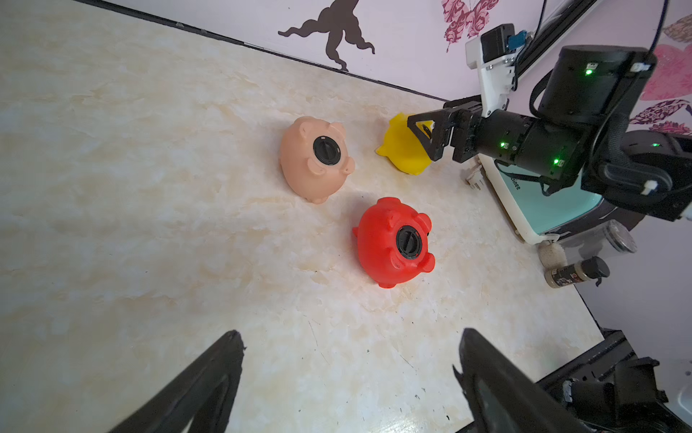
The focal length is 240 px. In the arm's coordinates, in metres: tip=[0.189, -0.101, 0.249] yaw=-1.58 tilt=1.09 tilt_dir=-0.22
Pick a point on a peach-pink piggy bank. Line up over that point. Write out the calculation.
Peach-pink piggy bank: pixel (318, 164)
Where the gripper would land: (270, 365)
Offset right in the picture ~ 0.014 m
Offset up in the picture ~ 0.215 m
Picture right, in the arm's axes = (cos(yaw), sin(yaw)) = (cos(-1.58), sin(-1.58)) = (-0.009, -1.000)
Picture up, in the arm's axes = (-sin(yaw), cos(yaw)) = (1.000, -0.009)
Move = offset right * picture right + offset up * picture up = 0.014 * (-0.009, -1.000) + 0.215 * (1.000, -0.009) = (0.215, -0.016) m
Goal = tip + move = (0.189, -0.101) + (0.215, -0.016) = (0.404, -0.117) m
Distance to move = sqrt(0.215**2 + (-0.016)**2) = 0.216 m
Lined up before moving (within 0.02 m)? 0.216 >= 0.02, so no
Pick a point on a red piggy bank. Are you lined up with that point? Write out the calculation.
Red piggy bank: pixel (393, 230)
Where the gripper would land: (270, 365)
Offset right in the picture ~ 0.122 m
Offset up in the picture ~ 0.141 m
Picture right, in the arm's axes = (cos(yaw), sin(yaw)) = (cos(-1.58), sin(-1.58)) = (-0.009, -1.000)
Picture up, in the arm's axes = (-sin(yaw), cos(yaw)) = (1.000, -0.009)
Move = offset right * picture right + offset up * picture up = 0.122 * (-0.009, -1.000) + 0.141 * (1.000, -0.009) = (0.140, -0.123) m
Goal = tip + move = (0.189, -0.101) + (0.140, -0.123) = (0.329, -0.224) m
Distance to move = sqrt(0.140**2 + (-0.123)**2) = 0.186 m
Lined up (within 0.02 m)? 0.186 >= 0.02, so no
